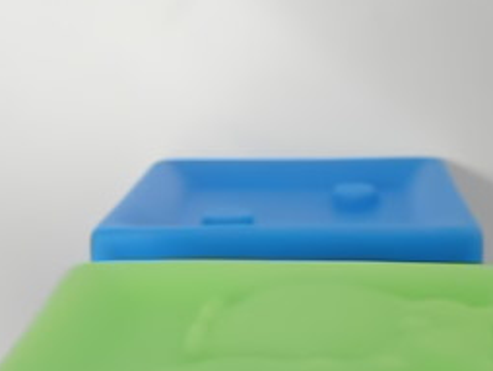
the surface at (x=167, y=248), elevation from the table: 2 inches
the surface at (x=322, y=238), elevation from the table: 2 inches
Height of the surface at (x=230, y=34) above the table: 0 inches
